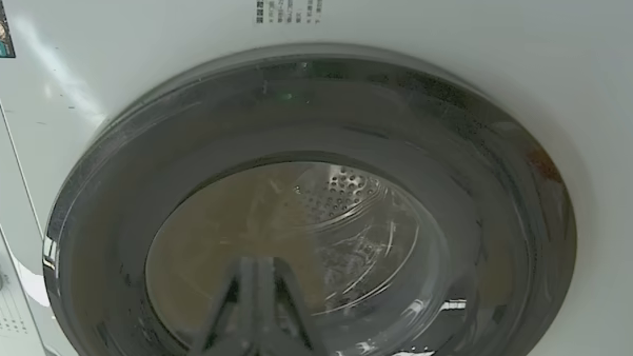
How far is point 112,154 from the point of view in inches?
14.73

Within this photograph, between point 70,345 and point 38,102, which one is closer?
point 38,102

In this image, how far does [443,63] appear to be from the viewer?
1.364ft

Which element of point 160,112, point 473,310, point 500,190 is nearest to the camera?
point 160,112

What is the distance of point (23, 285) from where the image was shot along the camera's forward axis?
0.495 m

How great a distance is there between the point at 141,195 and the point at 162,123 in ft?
0.253

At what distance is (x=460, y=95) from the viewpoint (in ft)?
1.269

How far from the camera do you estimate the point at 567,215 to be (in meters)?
0.453

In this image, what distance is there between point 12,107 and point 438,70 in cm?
33.0

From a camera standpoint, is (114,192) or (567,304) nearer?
(114,192)

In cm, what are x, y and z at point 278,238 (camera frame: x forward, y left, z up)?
(54.7, 4.1, -6.4)

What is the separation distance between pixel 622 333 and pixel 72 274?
591 millimetres

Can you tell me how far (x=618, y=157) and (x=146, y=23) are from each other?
1.314 ft

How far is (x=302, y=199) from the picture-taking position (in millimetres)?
525

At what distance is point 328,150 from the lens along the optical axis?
0.416 metres

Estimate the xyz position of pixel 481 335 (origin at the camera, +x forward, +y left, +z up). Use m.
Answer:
(0.549, -0.170, -0.164)

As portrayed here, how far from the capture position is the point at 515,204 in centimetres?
44.5

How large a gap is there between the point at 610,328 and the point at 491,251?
22.7 cm

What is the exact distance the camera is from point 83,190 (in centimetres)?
39.0

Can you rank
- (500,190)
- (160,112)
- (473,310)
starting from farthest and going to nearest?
(473,310) > (500,190) > (160,112)

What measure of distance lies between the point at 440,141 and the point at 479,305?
20.7 centimetres

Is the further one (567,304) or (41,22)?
(567,304)

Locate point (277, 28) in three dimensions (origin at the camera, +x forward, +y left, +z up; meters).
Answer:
(0.389, 0.030, 0.106)
